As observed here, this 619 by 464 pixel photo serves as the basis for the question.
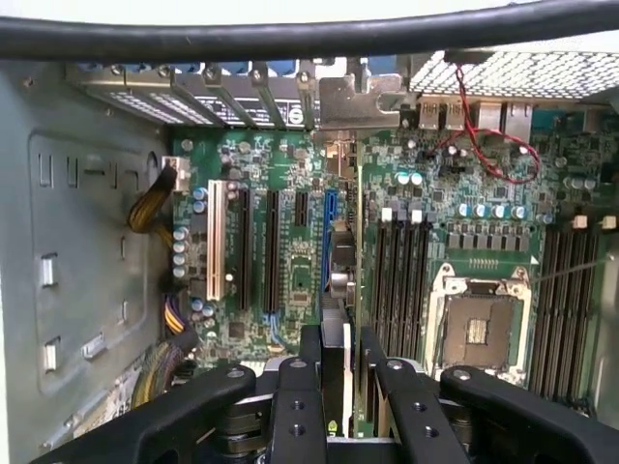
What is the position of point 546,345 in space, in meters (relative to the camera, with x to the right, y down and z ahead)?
(0.181, 0.083, 0.286)

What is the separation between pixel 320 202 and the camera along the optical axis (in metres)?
0.278

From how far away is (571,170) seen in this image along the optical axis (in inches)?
10.74

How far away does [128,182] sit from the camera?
22.9 centimetres

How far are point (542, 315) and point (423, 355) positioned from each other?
0.092 m

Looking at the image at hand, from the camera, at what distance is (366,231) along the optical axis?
27.9cm

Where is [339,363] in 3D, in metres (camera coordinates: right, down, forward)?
(0.010, 0.043, 0.128)

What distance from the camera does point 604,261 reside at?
28.0cm

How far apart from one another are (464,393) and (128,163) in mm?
215

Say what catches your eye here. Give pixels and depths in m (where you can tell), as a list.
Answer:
- gpu (340,275)
- motherboard (301,281): 0.284 m

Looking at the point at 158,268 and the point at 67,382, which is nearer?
the point at 67,382

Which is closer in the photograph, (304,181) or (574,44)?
(574,44)

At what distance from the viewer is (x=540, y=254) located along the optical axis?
279 mm

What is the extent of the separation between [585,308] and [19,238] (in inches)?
13.76

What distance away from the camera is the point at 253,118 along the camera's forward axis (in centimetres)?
23.8

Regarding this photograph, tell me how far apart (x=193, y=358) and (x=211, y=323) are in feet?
0.103

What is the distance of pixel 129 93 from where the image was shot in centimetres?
17.3

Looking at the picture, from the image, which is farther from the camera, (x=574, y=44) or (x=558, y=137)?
(x=558, y=137)
